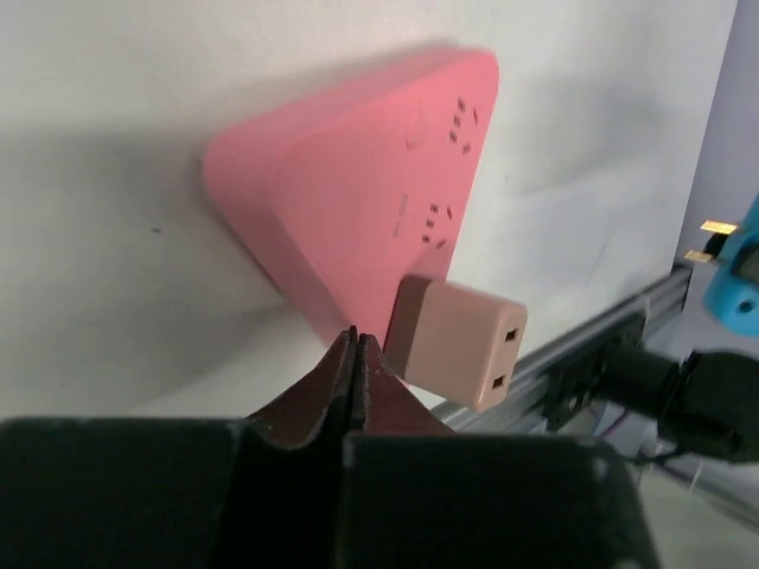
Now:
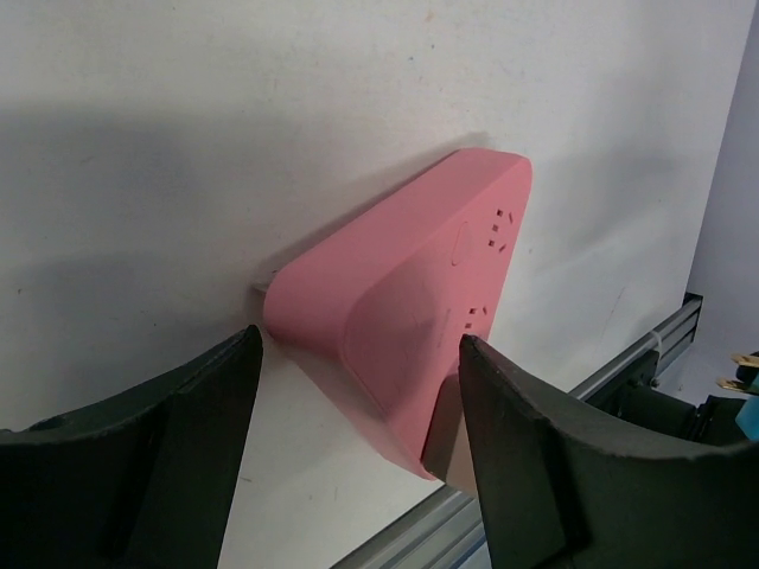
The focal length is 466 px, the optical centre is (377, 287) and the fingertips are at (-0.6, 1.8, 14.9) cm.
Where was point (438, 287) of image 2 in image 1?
[391, 162]
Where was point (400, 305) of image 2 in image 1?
[345, 167]
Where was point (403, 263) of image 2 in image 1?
[346, 123]
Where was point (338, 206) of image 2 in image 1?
[292, 91]
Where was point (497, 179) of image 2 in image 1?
[458, 63]
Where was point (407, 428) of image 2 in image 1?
[359, 314]
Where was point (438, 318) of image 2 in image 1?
[392, 200]
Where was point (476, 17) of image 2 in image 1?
out of view
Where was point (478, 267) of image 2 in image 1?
[438, 160]
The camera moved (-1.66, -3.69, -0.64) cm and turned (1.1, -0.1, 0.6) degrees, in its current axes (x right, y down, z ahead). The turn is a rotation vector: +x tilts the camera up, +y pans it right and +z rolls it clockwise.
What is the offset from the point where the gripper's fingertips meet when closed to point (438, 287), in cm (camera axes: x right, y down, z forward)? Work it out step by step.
In image 1: (391, 162)
Lens distortion: small
Corrected for the turn = (391, 162) rotated by (-1.1, 0.1, -0.6) degrees = (390, 171)
Disparity in y = 171 - 287 = -116 px
Pixels from centre = 171 - 287 = -116 px
Depth = (focal length * move down - pixels from centre * move ahead) / disparity = (466 * (-3.69) - (-116) * (-0.64)) / (-116) = (-1719.54 - 74.24) / (-116) = -1793.78 / (-116) = 15.5 cm
Right of the camera = (x - centre x) * depth / focal length = (438 - 377) * 15.5 / 466 = 2.0 cm
Down from the camera = (y - centre y) * depth / focal length = (287 - 287) * 15.5 / 466 = 0.0 cm
Offset = (right, down, depth) - fingertips = (2.0, 0.0, 15.5) - (-0.6, 1.8, 14.9) = (2.6, -1.8, 0.6) cm
Would the fingertips close on that exact spot? no
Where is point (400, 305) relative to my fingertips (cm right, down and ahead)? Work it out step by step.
In image 1: (345, 167)
Lens distortion: small
Corrected for the turn = (345, 167) rotated by (-1.1, 0.1, -0.6) degrees = (345, 177)
Disparity in y = 177 - 305 = -128 px
Pixels from centre = 177 - 287 = -110 px
Depth = (focal length * move down - pixels from centre * move ahead) / disparity = (466 * (-3.69) - (-110) * (-0.64)) / (-128) = (-1719.54 - 70.4) / (-128) = -1789.94 / (-128) = 14.0 cm
Right of the camera = (x - centre x) * depth / focal length = (400 - 377) * 14.0 / 466 = 0.7 cm
Down from the camera = (y - centre y) * depth / focal length = (305 - 287) * 14.0 / 466 = 0.5 cm
Offset = (right, down, depth) - fingertips = (0.7, 0.5, 14.0) - (-0.6, 1.8, 14.9) = (1.3, -1.3, -0.9) cm
Would the fingertips close on that exact spot? maybe
